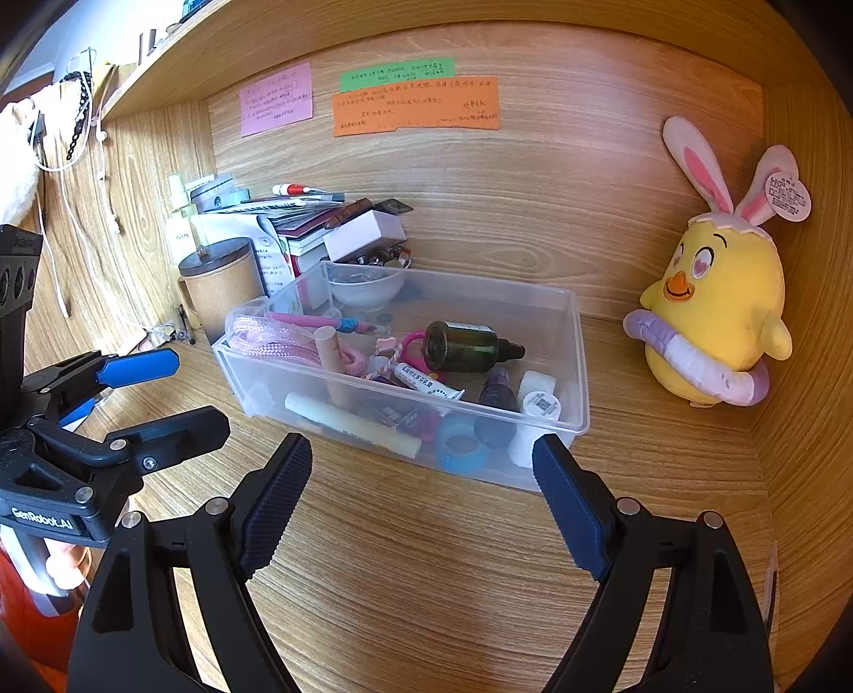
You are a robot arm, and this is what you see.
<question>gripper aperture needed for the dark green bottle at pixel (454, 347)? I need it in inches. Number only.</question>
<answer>1.5</answer>
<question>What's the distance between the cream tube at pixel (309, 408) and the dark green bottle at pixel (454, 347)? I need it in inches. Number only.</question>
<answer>4.5</answer>
